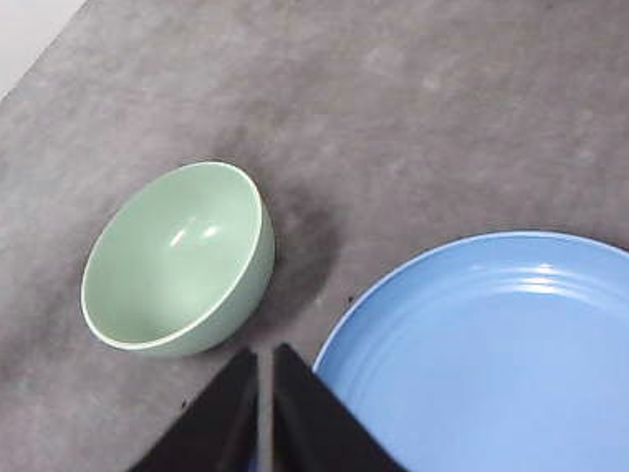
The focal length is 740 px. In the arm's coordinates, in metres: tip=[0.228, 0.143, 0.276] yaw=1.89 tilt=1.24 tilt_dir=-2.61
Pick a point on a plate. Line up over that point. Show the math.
Plate: pixel (547, 409)
Where the gripper would land: below the image
Offset right in the image: about 0.007 m
Offset up in the image: about 0.111 m
Image right, in the arm's axes = (cos(yaw), sin(yaw)) = (cos(1.89), sin(1.89)) = (-0.314, 0.949)
Image up, in the arm's axes = (-sin(yaw), cos(yaw)) = (-0.949, -0.314)
Move = offset right * image right + offset up * image up = 0.007 * (-0.314, 0.949) + 0.111 * (-0.949, -0.314) = (-0.108, -0.028) m
Goal = tip + move = (0.228, 0.143) + (-0.108, -0.028) = (0.120, 0.115) m
Length of the move = sqrt((-0.108)^2 + (-0.028)^2) = 0.112 m
Lined up before moving (within 0.02 m)? 0.112 >= 0.02, so no
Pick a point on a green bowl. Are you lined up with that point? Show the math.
Green bowl: pixel (177, 257)
Where the gripper would land: below the image
Offset right in the image: about -0.207 m
Offset up in the image: about 0.286 m
Image right, in the arm's axes = (cos(yaw), sin(yaw)) = (cos(1.89), sin(1.89)) = (-0.314, 0.949)
Image up, in the arm's axes = (-sin(yaw), cos(yaw)) = (-0.949, -0.314)
Move = offset right * image right + offset up * image up = -0.207 * (-0.314, 0.949) + 0.286 * (-0.949, -0.314) = (-0.206, -0.286) m
Goal = tip + move = (0.228, 0.143) + (-0.206, -0.286) = (0.022, -0.143) m
Length of the move = sqrt((-0.206)^2 + (-0.286)^2) = 0.352 m
Lined up (within 0.02 m)? 0.352 >= 0.02, so no
